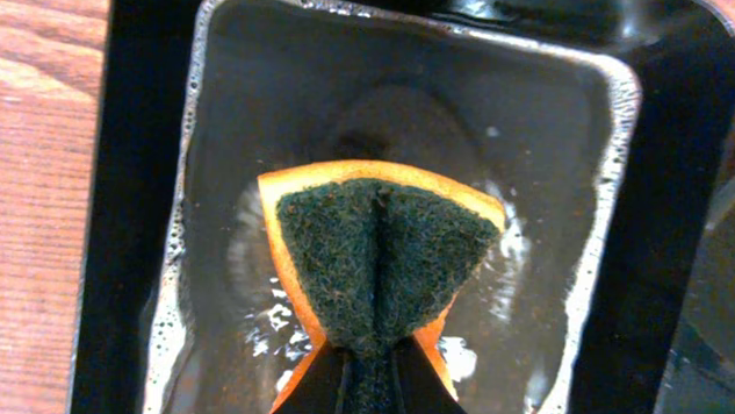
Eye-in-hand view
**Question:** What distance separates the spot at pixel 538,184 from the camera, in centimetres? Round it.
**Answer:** 15cm

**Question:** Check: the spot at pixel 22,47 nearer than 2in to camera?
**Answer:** no

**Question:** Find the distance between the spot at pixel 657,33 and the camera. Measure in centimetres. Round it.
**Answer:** 12cm

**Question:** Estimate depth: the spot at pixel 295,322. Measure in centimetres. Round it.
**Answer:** 15cm

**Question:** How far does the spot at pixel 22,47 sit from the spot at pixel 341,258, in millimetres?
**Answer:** 159mm

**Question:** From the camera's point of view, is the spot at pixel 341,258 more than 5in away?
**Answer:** no

